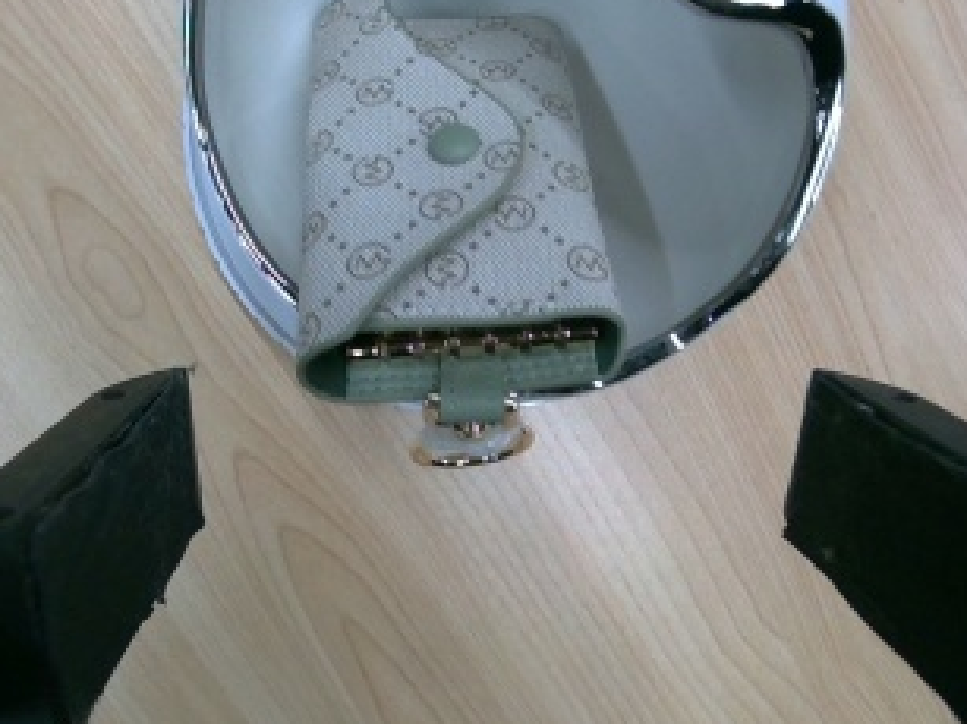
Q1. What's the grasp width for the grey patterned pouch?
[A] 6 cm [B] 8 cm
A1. A

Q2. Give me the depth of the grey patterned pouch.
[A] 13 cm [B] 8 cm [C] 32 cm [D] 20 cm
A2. A

